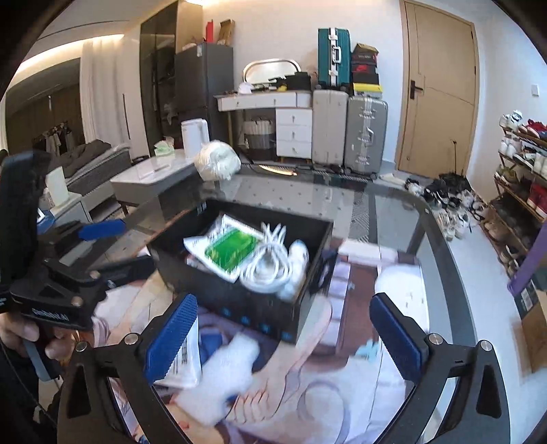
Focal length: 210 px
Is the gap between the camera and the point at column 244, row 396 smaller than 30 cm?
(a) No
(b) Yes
b
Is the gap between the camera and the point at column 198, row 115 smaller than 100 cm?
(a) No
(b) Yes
a
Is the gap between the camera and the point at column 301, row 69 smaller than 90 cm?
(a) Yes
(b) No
b
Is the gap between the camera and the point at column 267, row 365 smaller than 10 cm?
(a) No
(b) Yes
a
